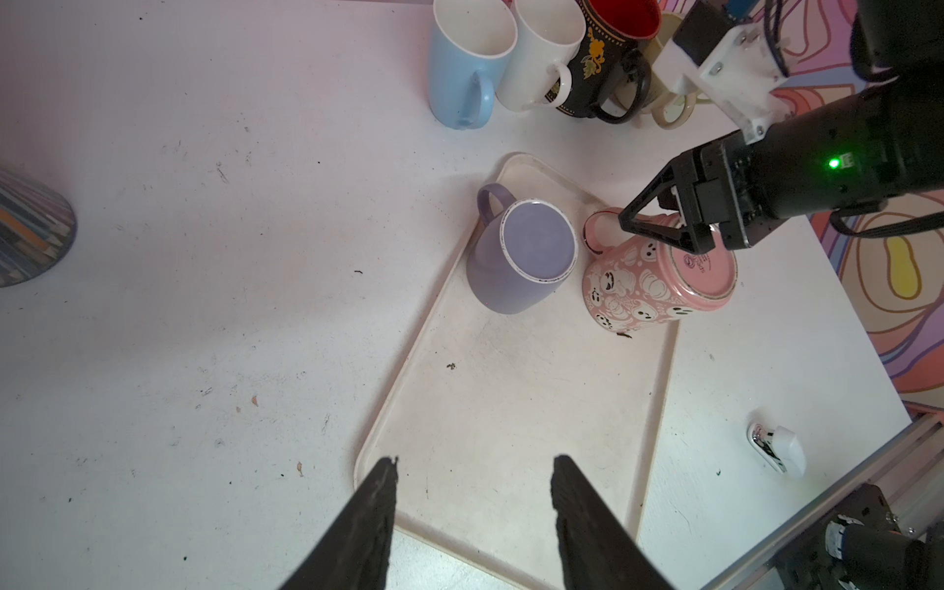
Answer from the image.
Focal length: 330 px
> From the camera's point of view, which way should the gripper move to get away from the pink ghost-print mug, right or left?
left
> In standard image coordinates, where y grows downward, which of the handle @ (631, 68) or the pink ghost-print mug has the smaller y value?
the handle
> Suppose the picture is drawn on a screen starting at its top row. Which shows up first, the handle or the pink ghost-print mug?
the handle
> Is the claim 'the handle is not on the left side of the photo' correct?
yes
